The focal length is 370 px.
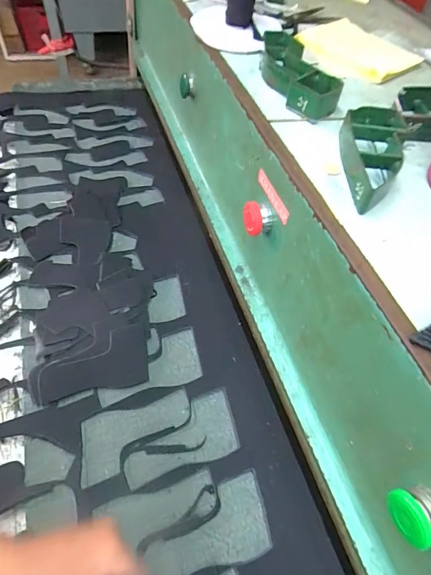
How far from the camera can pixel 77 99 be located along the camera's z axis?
1004mm

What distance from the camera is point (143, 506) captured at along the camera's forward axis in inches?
17.97

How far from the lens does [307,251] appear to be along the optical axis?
14.84 inches

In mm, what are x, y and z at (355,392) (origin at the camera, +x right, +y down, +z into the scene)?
(131, 98, 348)

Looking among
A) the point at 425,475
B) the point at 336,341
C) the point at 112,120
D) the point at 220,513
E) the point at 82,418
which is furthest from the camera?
the point at 112,120

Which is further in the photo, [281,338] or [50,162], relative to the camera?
[50,162]

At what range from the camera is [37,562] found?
1.004 feet

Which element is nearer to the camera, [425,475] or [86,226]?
[425,475]

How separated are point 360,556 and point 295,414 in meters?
0.144

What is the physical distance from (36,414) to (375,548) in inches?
16.84

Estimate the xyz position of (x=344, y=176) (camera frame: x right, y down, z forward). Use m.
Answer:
(0.132, -0.114, 0.382)

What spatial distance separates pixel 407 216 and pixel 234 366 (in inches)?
12.28

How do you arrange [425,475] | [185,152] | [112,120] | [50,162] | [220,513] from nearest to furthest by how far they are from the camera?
1. [425,475]
2. [220,513]
3. [185,152]
4. [50,162]
5. [112,120]

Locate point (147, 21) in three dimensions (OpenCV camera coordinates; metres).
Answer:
(-0.142, -0.559, 0.784)

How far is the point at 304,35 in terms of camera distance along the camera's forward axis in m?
0.548

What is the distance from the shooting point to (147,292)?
0.603 m

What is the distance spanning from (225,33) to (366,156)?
0.335 m

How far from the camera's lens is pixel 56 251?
669 mm

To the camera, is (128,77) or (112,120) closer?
(112,120)

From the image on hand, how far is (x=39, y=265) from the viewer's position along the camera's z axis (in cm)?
65.1

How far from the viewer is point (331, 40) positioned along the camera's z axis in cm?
55.9

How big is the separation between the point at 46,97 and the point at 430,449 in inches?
43.75
